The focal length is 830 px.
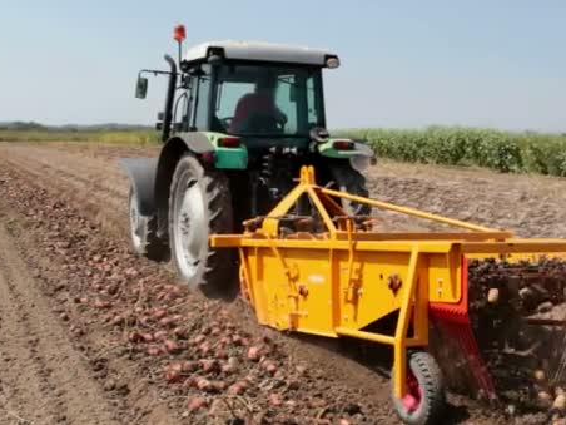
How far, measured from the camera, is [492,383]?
12.7ft

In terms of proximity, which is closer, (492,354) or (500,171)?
(492,354)

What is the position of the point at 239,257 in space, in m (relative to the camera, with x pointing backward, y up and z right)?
(-6.01, -0.33, -0.31)

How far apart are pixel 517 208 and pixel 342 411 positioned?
808 cm

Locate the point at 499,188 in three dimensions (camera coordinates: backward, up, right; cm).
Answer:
(-1463, 42, 381)

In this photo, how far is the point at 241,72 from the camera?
22.3 feet

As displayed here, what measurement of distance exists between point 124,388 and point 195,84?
3.40 meters

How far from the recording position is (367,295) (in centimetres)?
416

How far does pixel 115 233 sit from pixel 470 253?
281 inches

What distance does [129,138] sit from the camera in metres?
54.5

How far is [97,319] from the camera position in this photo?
19.6ft

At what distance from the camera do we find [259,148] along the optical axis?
6673 mm

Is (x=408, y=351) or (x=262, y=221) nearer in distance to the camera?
(x=408, y=351)

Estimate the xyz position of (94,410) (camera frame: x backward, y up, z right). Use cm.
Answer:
(-416, -99, -94)

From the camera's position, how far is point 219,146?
623 cm

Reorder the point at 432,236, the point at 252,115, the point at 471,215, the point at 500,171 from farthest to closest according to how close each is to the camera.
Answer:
the point at 500,171 > the point at 471,215 > the point at 252,115 > the point at 432,236

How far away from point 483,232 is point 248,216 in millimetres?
2375

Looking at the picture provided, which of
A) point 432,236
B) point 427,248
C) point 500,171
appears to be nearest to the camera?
point 427,248

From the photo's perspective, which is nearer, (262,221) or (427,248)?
(427,248)

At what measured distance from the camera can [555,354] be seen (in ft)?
13.8

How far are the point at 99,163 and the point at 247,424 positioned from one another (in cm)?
2338

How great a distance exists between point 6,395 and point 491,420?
2467mm

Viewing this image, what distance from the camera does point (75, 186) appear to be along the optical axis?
17.9m
